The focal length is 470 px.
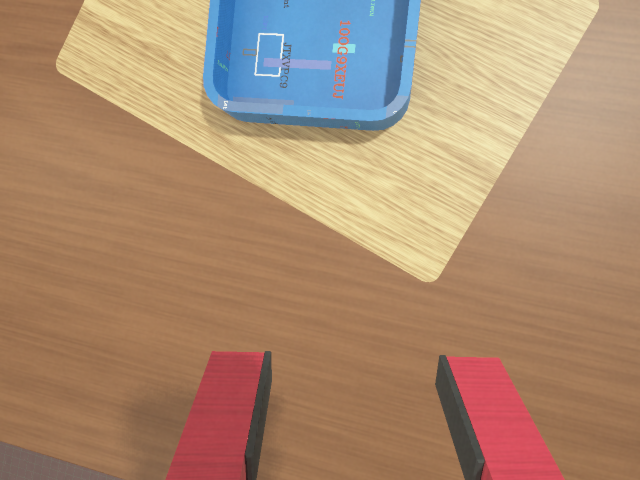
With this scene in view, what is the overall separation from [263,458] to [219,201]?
0.210 meters

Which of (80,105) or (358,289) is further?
(80,105)

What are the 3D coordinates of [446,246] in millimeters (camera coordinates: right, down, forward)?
(94, 5, 350)

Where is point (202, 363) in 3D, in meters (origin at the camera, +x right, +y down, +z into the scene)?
(-0.096, 0.101, 0.384)

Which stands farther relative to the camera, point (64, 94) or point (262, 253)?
point (64, 94)

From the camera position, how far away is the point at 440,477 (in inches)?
13.93

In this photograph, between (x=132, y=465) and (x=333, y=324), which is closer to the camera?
(x=333, y=324)

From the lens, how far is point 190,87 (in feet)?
1.249

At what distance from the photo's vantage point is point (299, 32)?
14.25 inches

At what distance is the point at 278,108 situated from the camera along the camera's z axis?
336mm

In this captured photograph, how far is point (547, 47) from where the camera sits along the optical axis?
335 millimetres

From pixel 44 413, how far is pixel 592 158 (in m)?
0.488

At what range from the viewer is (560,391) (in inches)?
13.33

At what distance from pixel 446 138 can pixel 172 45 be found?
0.763ft

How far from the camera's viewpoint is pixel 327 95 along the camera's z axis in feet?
1.178

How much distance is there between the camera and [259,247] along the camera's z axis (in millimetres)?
374

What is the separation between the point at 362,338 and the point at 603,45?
0.272 meters

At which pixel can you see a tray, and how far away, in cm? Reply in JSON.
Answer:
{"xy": [312, 61], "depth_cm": 36.1}
